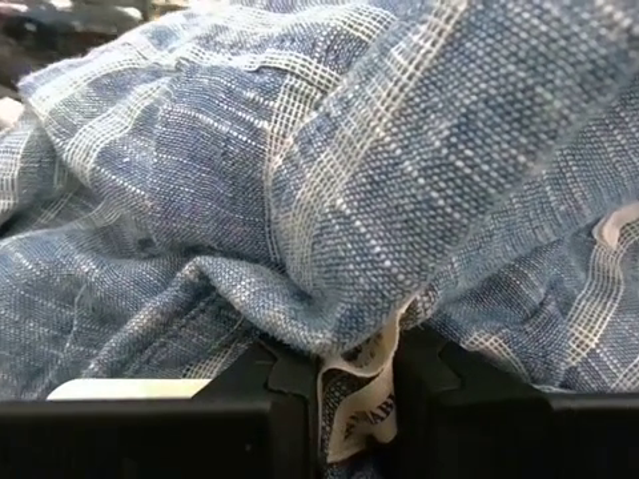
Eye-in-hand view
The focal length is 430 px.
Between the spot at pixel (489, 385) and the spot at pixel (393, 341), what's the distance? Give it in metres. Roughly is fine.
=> 0.02 m
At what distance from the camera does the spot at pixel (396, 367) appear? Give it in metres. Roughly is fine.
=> 0.07 m
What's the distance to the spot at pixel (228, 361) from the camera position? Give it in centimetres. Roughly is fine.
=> 9 cm
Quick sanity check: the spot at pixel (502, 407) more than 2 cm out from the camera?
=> yes
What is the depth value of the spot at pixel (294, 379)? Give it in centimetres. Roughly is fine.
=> 6 cm
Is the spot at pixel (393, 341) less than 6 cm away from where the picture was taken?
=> no
